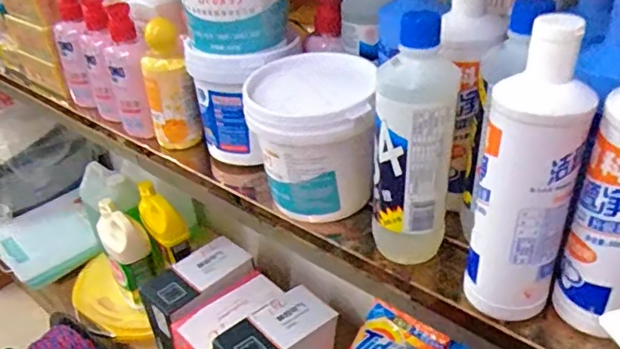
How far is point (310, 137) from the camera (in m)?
0.491
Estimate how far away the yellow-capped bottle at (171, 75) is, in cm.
65.7
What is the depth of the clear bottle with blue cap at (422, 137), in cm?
44.3
